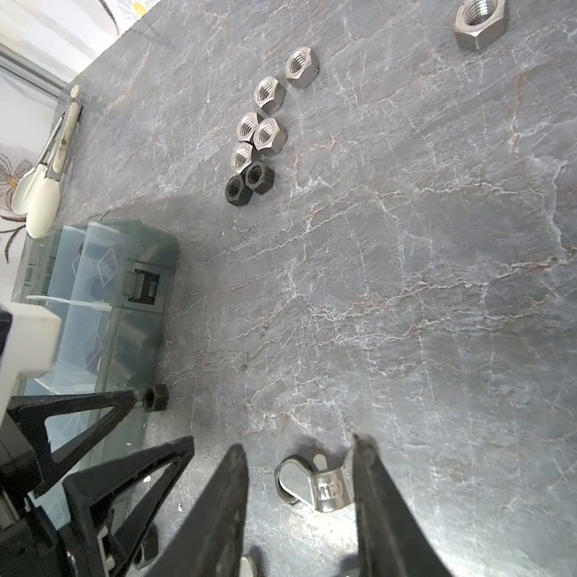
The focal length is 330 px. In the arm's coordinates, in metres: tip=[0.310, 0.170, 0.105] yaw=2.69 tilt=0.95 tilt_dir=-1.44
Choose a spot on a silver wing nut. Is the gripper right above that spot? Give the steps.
Silver wing nut: at (316, 482)
Where the gripper would land: (294, 462)
Offset right in the picture ~ -0.044 m, after correcting for the viewing angle (in raw pixels, the point is right of the landing spot)
Offset up in the picture ~ -0.028 m
Picture right, in the arm's axes = (cos(yaw), sin(yaw)) = (cos(2.69), sin(2.69)) = (-0.900, 0.436)
Picture up, in the arm's axes = (-sin(yaw), cos(yaw)) = (-0.436, -0.900)
Move = offset right * picture right + offset up * picture up = -0.044 * (-0.900, 0.436) + (-0.028) * (-0.436, -0.900) = (0.052, 0.006) m
New position = tip + move = (0.310, 0.170) + (0.052, 0.006) = (0.362, 0.176) m
Length of the move = sqrt(0.052**2 + 0.006**2) = 0.052 m
Lined up (within 0.02 m)? 0.052 >= 0.02, so no
